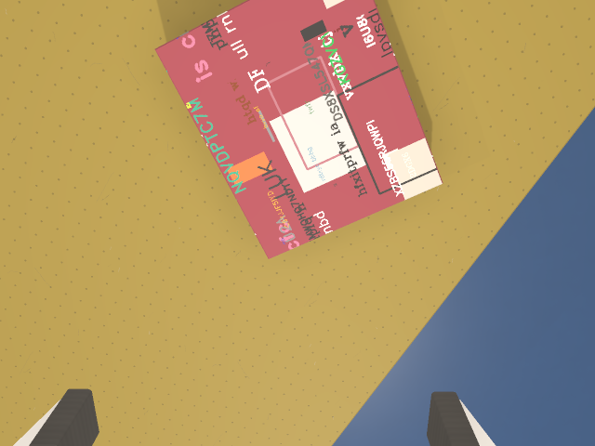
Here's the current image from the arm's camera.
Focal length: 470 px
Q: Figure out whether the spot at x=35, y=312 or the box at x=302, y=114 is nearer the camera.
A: The box at x=302, y=114.
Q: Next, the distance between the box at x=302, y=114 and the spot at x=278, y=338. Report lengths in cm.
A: 20.0cm.
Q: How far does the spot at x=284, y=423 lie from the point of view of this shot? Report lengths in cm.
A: 44.4cm.
